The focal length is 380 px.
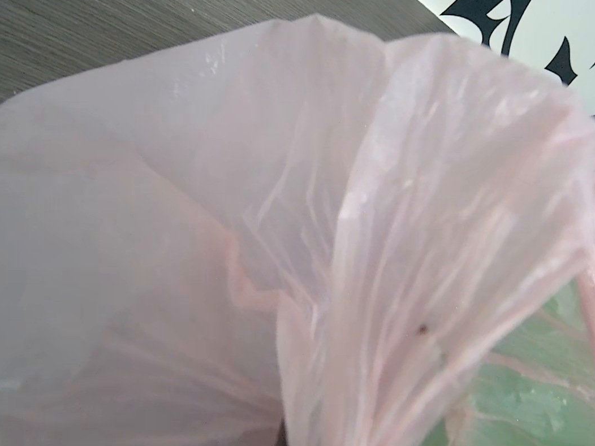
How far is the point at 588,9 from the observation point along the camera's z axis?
1.713 ft

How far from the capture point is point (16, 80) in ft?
0.658

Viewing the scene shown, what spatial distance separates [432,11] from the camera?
541mm

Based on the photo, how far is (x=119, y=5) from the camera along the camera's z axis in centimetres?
24.5

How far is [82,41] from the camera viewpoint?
0.225 metres

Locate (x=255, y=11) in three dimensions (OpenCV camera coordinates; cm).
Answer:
(-3.5, -17.1, 31.5)

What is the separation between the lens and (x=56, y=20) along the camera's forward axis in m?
0.220

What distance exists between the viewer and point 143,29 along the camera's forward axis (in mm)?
250

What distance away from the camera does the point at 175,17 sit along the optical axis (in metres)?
0.267

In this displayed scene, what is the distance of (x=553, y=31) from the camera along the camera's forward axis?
21.93 inches
